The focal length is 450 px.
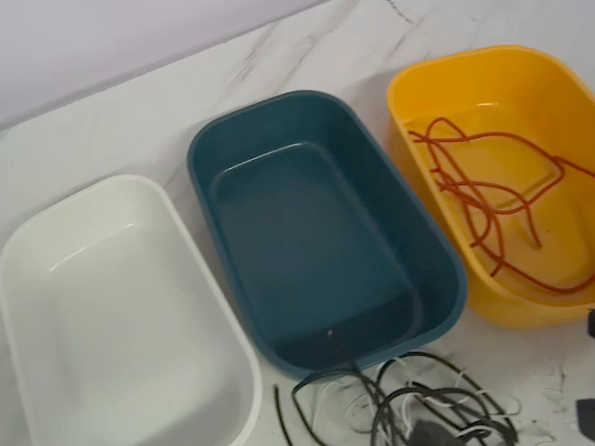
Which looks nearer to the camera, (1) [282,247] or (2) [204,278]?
(2) [204,278]

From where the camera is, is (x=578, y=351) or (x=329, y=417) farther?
(x=578, y=351)

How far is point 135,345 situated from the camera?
38.3cm

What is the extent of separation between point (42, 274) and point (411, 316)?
335mm

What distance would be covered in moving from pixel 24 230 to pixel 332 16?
46.4 cm

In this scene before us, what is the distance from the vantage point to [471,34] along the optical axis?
59.4 cm

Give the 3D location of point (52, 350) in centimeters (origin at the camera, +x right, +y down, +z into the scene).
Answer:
(-21.8, 10.8, 36.9)

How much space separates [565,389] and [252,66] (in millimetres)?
422

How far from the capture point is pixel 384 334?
40.4 cm

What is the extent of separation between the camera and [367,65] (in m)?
0.56

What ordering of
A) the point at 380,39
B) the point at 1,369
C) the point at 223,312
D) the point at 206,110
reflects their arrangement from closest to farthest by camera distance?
the point at 223,312 → the point at 1,369 → the point at 206,110 → the point at 380,39

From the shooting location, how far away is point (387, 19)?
0.61 m

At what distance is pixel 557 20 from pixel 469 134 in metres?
0.21

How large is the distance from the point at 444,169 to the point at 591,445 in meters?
0.23

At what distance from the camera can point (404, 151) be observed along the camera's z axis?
431mm

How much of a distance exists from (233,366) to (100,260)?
16.3 centimetres

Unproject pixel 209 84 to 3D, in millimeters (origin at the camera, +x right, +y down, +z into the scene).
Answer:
(-111, -162, 545)

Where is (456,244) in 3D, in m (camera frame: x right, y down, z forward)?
(0.113, 0.014, 0.382)

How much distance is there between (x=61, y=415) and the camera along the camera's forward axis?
33.8 cm

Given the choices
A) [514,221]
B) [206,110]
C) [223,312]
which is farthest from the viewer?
[206,110]

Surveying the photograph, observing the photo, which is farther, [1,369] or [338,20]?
[338,20]

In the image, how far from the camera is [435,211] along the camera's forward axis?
0.40m

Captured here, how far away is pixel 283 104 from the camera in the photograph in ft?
1.48
